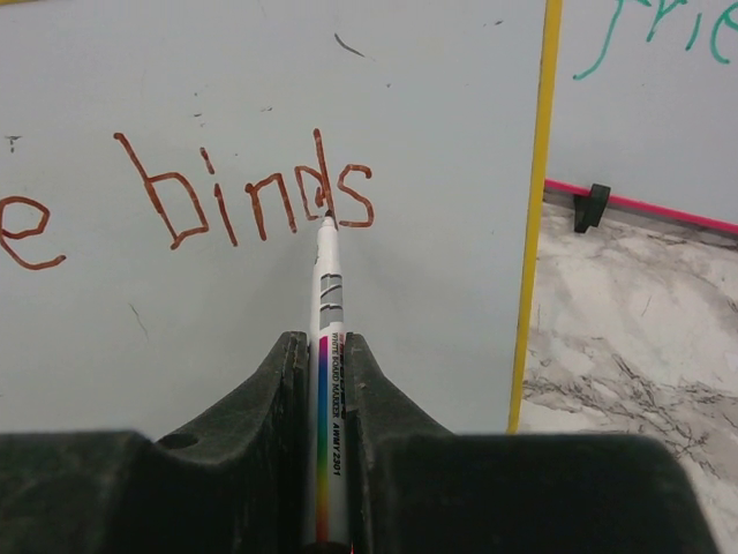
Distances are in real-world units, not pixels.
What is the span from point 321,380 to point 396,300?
124 mm

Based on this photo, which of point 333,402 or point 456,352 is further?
point 456,352

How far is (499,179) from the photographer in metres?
0.220

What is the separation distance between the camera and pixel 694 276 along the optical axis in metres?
0.395

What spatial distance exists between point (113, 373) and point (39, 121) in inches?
4.85

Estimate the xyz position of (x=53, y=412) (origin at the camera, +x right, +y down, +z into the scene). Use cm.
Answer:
(-16.4, 7.0, 24.9)

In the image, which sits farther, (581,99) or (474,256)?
(581,99)

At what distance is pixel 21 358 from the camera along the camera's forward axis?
230mm

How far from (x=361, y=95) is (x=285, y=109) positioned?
0.098 feet

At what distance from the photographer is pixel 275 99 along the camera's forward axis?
0.621ft

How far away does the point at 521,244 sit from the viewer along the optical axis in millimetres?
239

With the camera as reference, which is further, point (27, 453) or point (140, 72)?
point (140, 72)

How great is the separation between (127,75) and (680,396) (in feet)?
1.284

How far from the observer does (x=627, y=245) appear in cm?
40.4

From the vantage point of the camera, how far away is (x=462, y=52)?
19.1 centimetres

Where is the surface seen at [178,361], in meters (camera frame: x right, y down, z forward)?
(-0.095, 0.042, 0.244)

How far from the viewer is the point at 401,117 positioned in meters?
0.200
